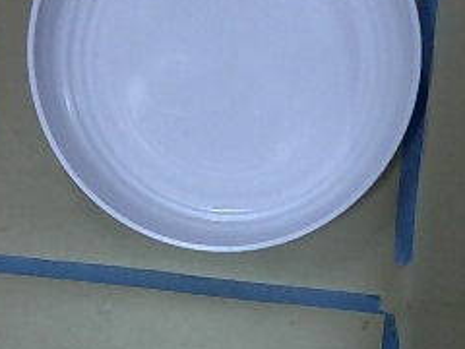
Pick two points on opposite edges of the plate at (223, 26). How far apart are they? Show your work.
Physical span ~ 20.1 cm
Opposite edges: (28, 52), (419, 52)
Span in the image = 419 - 28 = 391 px
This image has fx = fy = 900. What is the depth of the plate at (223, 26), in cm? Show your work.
Distance from the camera = focal length * physical span / span in the image = 900 * 20.1 / 391 = 46.3 cm
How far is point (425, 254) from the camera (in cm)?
48.8
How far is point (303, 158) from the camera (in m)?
0.479
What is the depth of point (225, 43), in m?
0.476
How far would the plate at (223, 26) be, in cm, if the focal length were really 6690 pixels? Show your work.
Distance from the camera = focal length * physical span / span in the image = 6690 * 20.1 / 391 = 343.9 cm
